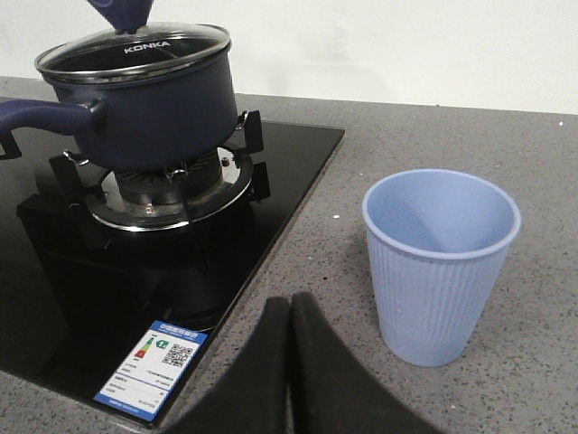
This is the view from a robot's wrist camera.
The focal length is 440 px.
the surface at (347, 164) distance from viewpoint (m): 0.506
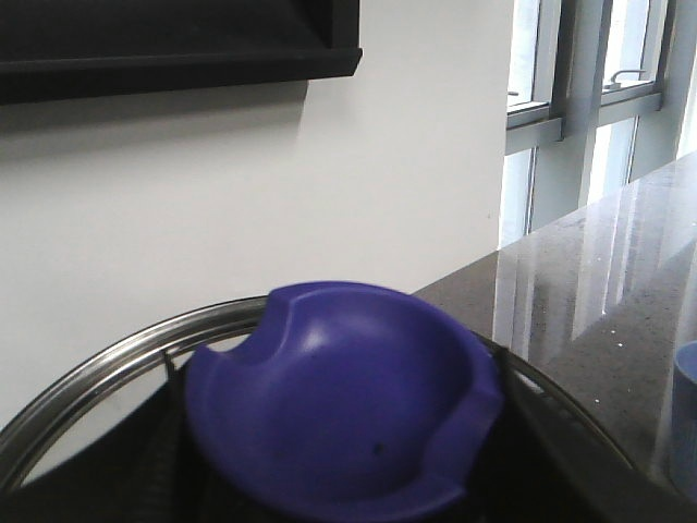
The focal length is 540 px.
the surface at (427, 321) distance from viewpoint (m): 0.118
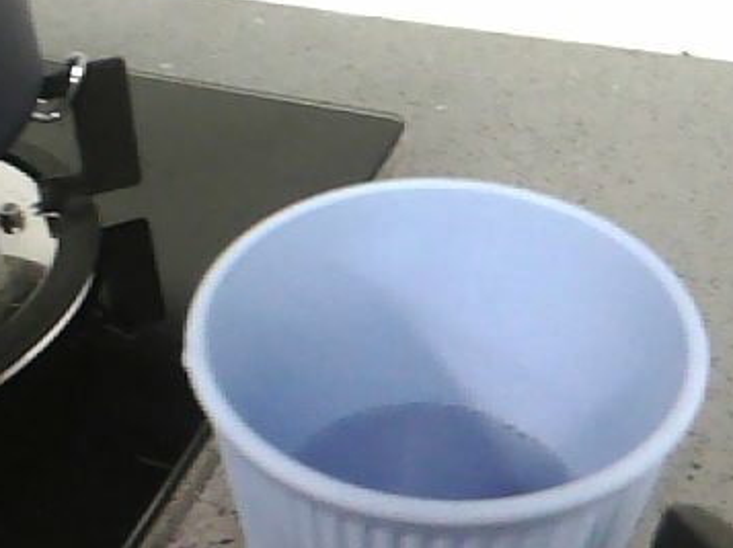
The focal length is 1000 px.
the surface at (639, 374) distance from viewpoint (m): 0.175
